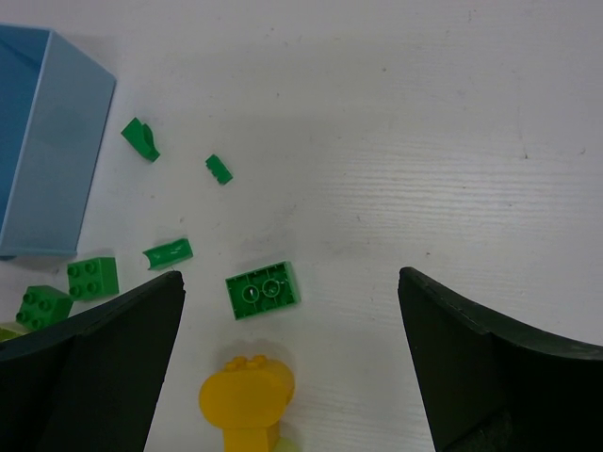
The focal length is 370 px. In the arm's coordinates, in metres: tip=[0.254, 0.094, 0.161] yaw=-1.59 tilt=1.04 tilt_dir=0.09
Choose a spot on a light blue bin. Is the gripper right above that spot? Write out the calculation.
Light blue bin: at (55, 91)
Spot straight below the gripper: (331, 281)
Gap right in the picture ≈ -0.194 m
Gap up in the picture ≈ 0.140 m
Picture right, in the arm's axes = (cos(yaw), sin(yaw)) = (cos(-1.59), sin(-1.59)) = (-0.019, -1.000)
Picture up, in the arm's axes = (-sin(yaw), cos(yaw)) = (1.000, -0.019)
Move = gap right × picture right + gap up × picture up = -0.194 × (-0.019, -1.000) + 0.140 × (1.000, -0.019) = (0.144, 0.191) m
New position = tip + move = (0.254, 0.094) + (0.144, 0.191) = (0.398, 0.285) m
Distance to move = √(0.144² + 0.191²) = 0.239 m
Lined up (within 0.02 m)? 0.239 ≥ 0.02, so no
